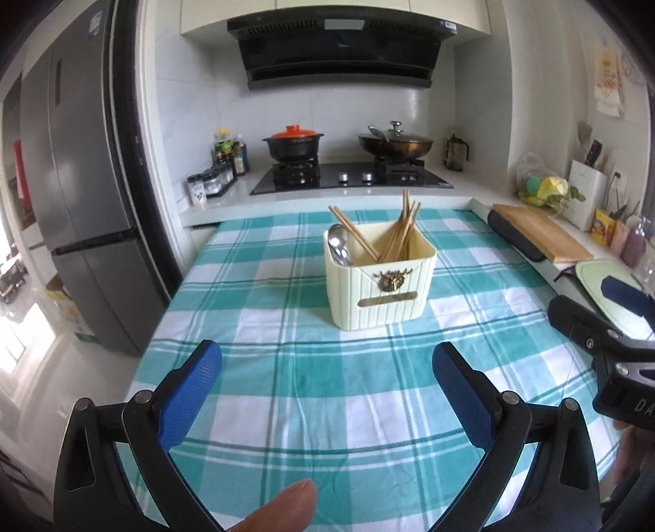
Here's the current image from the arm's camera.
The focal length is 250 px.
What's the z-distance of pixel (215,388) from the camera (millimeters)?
319 mm
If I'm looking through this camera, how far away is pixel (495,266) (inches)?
20.7 in
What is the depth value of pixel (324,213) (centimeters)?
78.0 cm
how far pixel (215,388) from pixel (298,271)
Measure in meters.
0.307 m
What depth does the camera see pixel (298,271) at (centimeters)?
55.1 cm
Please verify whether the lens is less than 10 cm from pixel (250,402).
nope
